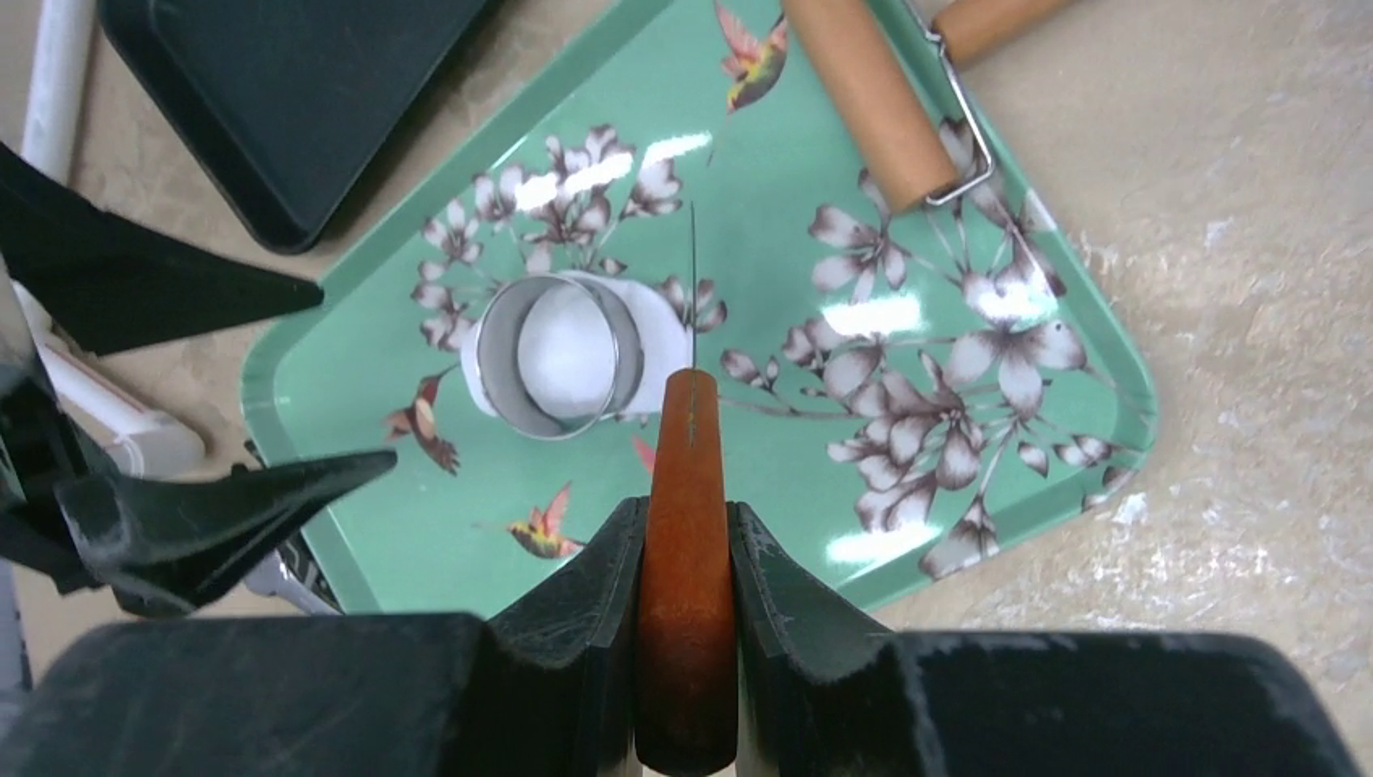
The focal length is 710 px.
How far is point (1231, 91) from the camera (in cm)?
26.9
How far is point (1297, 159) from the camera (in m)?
0.265
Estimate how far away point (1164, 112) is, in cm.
27.8
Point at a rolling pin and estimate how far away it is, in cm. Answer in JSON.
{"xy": [841, 36], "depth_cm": 28.7}
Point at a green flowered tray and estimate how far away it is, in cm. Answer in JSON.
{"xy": [917, 348], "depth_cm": 32.1}
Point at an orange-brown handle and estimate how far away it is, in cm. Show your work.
Position in the image: (684, 646)
Edges: (641, 571), (729, 571)
Size in the image = 729 - 641 = 88 px
Real size ≈ 1.3 cm
Depth = focal length * real size / size in the image = 710 * 1.3 / 88 = 10.5 cm
